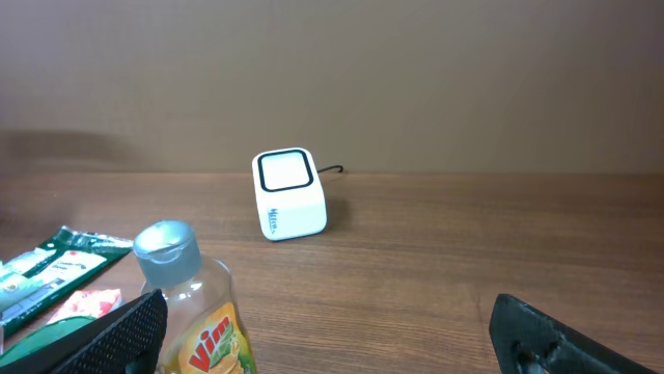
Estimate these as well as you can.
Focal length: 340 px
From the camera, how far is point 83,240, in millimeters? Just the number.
458
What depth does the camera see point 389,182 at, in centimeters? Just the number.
59.1
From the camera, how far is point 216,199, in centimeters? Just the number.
58.1
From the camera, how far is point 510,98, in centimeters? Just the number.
52.9
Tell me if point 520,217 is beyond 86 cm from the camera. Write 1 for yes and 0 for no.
0
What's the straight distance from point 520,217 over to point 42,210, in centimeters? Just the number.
79.1
